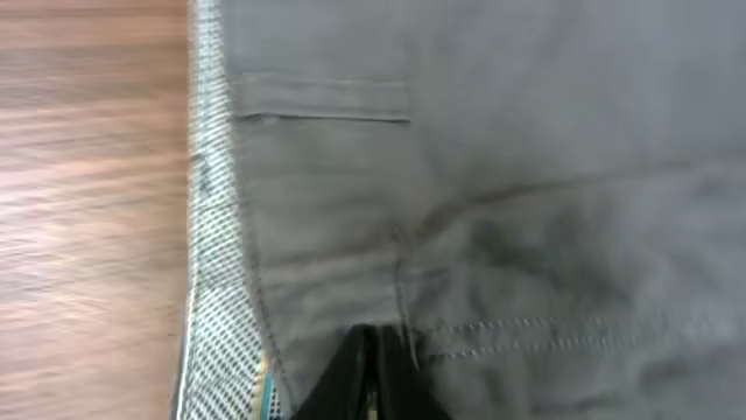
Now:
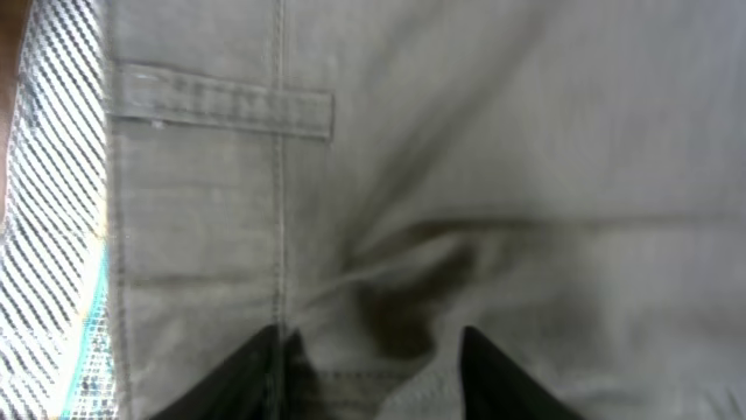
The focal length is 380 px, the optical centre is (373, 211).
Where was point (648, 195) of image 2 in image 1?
[391, 200]
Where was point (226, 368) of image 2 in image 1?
on the gripper
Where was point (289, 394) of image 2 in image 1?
moved
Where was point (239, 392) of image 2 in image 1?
on the gripper
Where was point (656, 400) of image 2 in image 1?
out of view
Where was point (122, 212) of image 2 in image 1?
moved
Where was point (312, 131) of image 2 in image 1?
moved
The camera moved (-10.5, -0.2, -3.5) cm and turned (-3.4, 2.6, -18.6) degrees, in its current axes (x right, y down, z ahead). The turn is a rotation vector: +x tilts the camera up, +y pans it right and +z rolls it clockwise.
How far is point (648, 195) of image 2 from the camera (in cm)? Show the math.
Same point in image 1: (391, 200)
Lens distortion: small
Without the rotation = (391, 200) rotated by (3.4, -2.6, 18.6) degrees = (380, 181)
Disparity in x = 380 - 648 = -268 px
Pixels from centre = 380 - 373 = 7 px
Depth = (focal length * move right - pixels from centre * move ahead) / disparity = (380 * (-10.5) - 7 * (-3.5)) / (-268) = (-3990 - (-24.5)) / (-268) = -3965.5 / (-268) = 14.8 cm
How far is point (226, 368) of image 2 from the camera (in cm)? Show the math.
Same point in image 1: it moves with the camera, so can't triangulate
Depth by eye: about 7.0 cm
